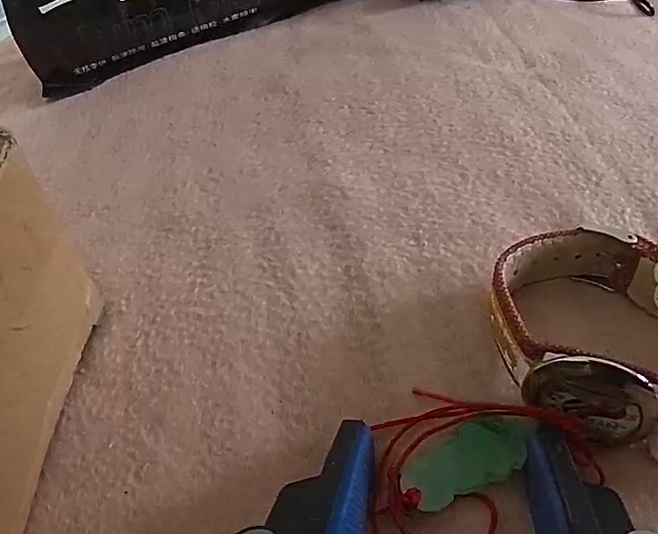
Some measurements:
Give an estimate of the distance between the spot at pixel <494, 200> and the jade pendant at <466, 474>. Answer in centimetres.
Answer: 9.3 cm.
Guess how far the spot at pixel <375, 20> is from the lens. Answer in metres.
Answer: 0.282 m.
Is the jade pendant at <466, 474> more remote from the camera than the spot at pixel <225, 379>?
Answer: No.
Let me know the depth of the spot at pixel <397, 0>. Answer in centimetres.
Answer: 30.1 cm.
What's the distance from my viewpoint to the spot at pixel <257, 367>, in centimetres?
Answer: 14.0 cm.
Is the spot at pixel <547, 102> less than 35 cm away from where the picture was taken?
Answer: Yes.
